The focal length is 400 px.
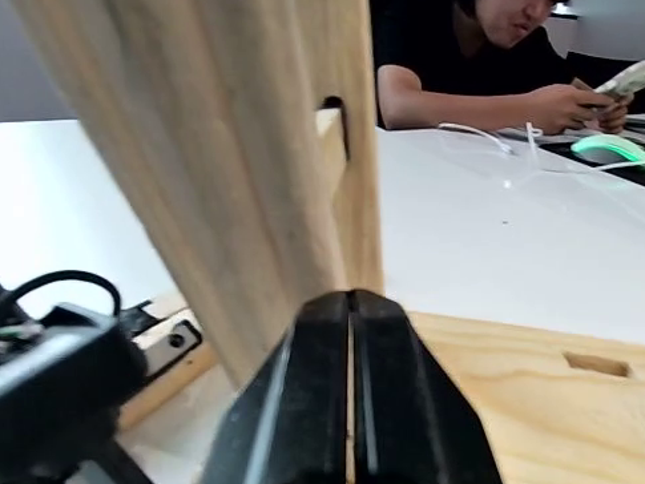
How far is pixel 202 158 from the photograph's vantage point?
0.315 feet

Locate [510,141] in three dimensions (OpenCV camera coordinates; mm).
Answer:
(346, -183, 759)

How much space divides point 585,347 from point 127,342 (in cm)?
16.5

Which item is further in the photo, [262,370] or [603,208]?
[603,208]

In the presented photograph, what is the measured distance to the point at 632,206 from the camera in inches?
19.65

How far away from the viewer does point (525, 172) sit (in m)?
0.603

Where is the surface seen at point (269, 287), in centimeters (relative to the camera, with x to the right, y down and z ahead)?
(-1.4, 1.2, 10.8)

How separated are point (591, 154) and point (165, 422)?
739mm

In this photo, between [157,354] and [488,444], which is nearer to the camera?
[488,444]

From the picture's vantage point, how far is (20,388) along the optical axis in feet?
0.273

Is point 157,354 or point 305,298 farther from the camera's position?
point 157,354

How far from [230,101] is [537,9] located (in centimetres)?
96.4

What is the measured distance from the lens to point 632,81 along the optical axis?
695 mm

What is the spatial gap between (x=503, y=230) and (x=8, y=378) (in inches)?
16.42

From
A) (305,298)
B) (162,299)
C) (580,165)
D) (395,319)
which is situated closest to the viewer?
(395,319)

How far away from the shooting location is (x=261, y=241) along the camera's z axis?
0.337 ft

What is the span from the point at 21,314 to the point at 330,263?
0.309ft

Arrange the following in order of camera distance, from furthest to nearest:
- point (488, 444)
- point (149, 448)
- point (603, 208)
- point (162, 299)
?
point (603, 208), point (162, 299), point (149, 448), point (488, 444)

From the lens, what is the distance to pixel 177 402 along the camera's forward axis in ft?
0.707

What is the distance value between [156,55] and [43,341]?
72 mm

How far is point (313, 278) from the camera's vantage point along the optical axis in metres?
0.106

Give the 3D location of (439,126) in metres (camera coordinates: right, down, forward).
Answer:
(0.230, -0.223, 0.816)

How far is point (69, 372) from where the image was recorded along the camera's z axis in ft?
0.295
